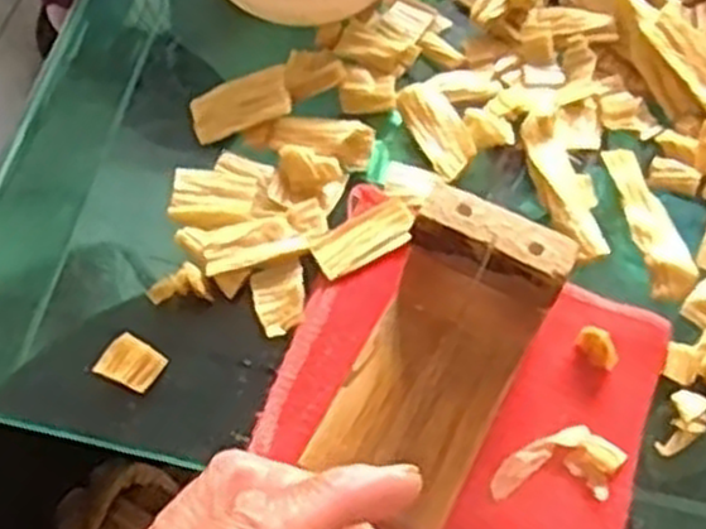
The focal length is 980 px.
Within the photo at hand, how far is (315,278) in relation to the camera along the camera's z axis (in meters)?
0.434

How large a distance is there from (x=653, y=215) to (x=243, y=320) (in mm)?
198

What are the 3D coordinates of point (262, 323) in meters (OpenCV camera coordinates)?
(-0.039, 0.026, 0.424)

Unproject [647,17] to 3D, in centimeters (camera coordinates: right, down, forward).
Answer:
(14.8, -12.4, 49.0)

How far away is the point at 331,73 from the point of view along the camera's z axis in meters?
0.486

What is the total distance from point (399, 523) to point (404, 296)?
95 millimetres

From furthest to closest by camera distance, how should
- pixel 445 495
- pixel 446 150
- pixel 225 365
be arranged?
pixel 446 150 > pixel 225 365 > pixel 445 495

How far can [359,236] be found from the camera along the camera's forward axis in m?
0.443

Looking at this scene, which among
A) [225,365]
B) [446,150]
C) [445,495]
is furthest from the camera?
[446,150]

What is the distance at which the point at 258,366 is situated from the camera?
417 mm

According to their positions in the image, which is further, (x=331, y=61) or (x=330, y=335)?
(x=331, y=61)

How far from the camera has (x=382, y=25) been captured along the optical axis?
51.0 centimetres

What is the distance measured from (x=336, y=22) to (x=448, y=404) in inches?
8.40

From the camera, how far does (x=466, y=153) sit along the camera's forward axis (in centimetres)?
47.1

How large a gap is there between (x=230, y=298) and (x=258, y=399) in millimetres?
48

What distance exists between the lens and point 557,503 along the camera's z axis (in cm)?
39.4

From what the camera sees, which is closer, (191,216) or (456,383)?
(456,383)

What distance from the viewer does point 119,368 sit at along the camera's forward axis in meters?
0.410

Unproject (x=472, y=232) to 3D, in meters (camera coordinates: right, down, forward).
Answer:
(0.044, -0.012, 0.362)

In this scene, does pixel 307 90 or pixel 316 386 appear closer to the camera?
pixel 316 386

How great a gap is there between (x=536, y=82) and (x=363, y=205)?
4.63 inches

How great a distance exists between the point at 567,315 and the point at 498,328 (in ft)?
0.143

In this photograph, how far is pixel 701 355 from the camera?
0.424 metres
